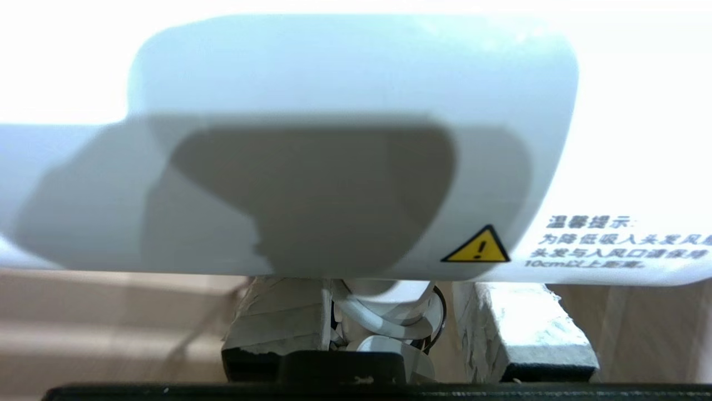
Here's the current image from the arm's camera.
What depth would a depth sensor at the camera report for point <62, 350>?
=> roughly 11.9 inches
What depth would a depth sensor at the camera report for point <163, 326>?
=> roughly 14.2 inches
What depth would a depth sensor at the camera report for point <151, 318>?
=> roughly 14.5 inches
